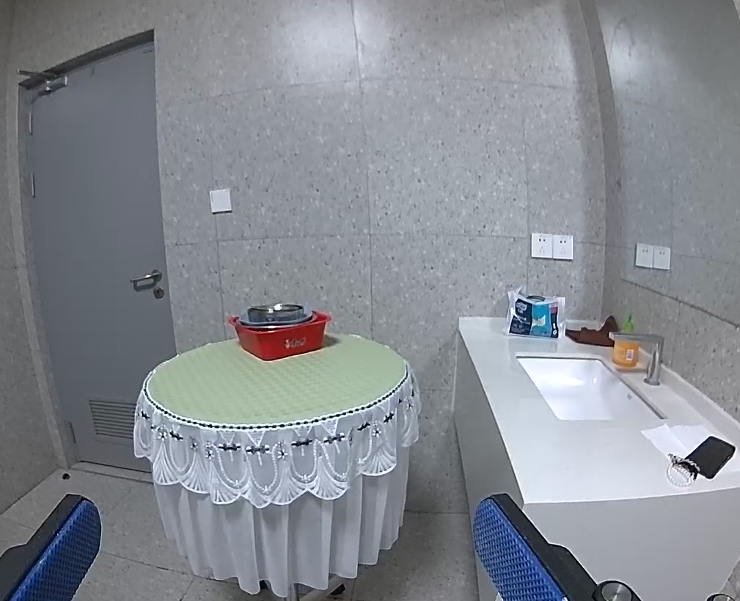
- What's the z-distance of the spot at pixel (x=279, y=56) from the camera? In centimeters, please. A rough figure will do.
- 156 cm
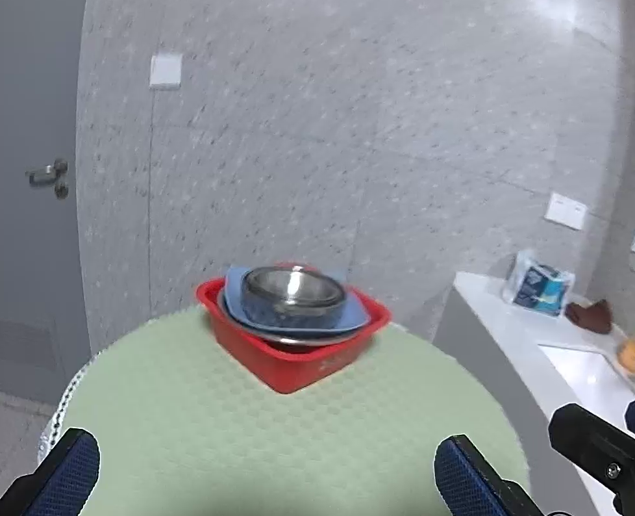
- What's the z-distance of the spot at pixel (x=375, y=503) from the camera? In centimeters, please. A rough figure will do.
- 35 cm
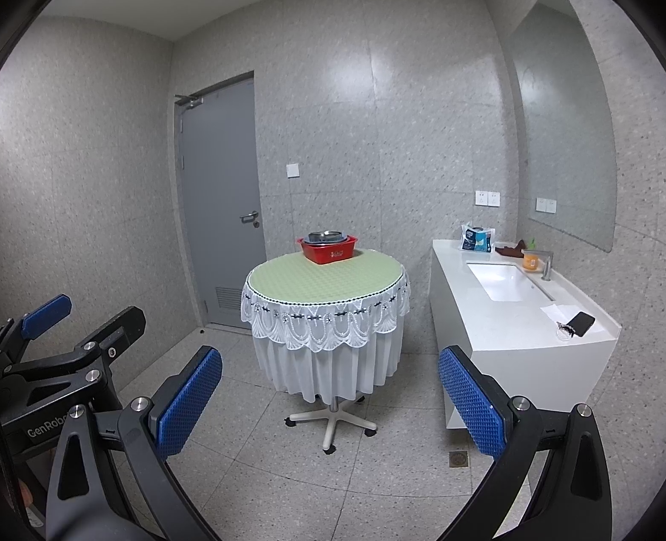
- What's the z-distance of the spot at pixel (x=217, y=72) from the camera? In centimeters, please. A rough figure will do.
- 153 cm
